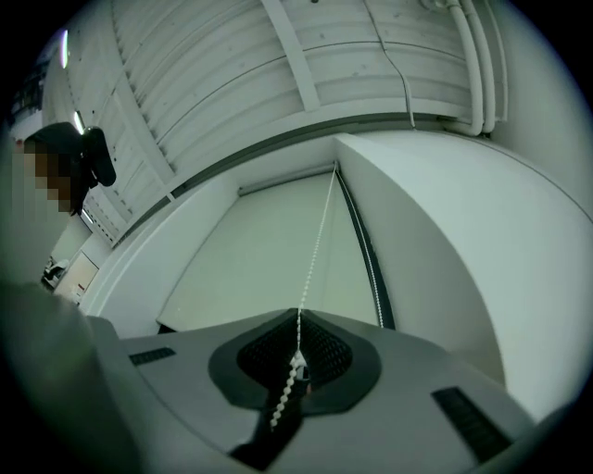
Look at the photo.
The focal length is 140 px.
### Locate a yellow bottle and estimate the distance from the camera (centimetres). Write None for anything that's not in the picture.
None

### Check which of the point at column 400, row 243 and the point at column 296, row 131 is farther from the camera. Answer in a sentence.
It's the point at column 296, row 131.

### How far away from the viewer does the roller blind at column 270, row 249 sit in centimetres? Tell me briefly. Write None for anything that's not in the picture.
50.2 cm, roughly.

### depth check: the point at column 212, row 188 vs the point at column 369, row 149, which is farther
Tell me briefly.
Probably the point at column 212, row 188.

